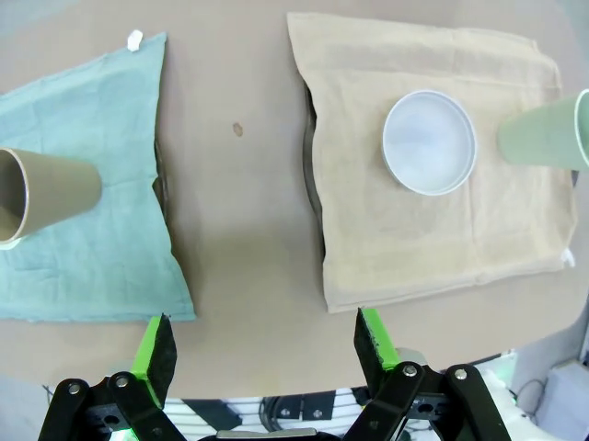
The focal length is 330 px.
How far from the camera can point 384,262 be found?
385 mm

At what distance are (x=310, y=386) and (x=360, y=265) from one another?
19.1 cm

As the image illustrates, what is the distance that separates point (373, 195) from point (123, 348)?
0.394 metres

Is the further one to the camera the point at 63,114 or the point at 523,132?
the point at 63,114

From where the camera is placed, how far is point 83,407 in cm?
8.2

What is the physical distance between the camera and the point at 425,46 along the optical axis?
1.127 feet

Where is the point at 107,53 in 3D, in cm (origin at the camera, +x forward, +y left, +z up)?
(35.1, 23.6, 22.7)

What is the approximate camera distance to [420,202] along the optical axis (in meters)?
0.386

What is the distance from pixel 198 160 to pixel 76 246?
0.202 m

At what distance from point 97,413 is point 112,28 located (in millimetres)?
454

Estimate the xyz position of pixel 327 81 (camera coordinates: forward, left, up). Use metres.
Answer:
(0.353, -0.045, 0.166)

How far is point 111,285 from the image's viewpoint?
0.380m

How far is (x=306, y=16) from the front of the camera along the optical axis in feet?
1.168

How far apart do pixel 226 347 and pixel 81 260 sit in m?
0.226

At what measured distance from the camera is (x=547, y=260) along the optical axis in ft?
1.270

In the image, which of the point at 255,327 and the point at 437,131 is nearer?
the point at 437,131

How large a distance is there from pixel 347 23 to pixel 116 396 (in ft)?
1.412

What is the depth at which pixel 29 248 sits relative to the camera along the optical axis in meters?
0.379

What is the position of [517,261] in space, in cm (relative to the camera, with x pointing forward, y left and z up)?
(38.4, -31.7, -4.7)

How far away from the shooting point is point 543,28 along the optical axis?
356 millimetres
